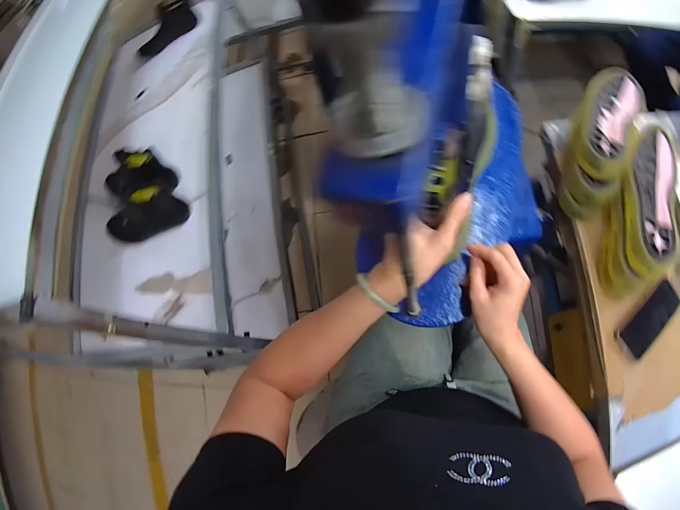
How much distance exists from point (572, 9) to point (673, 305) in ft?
2.636

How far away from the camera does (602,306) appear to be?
515 millimetres

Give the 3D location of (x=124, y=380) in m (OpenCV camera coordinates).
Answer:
(-0.976, 0.586, 1.384)

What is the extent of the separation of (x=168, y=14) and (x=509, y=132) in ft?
3.522

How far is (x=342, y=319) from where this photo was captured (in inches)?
15.71

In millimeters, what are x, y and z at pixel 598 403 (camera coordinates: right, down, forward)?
(465, 280, 501)

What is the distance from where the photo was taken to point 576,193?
0.514 meters

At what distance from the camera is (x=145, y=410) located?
142.2 centimetres

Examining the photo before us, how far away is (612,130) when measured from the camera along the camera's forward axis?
0.463 metres

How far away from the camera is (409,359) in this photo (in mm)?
556

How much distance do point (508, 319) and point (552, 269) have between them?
0.892m

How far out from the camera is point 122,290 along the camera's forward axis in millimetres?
727

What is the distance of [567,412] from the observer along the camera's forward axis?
1.123 ft

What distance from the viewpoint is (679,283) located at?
46.7 cm

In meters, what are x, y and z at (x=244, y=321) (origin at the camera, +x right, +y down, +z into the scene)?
(-0.289, 0.204, 1.067)
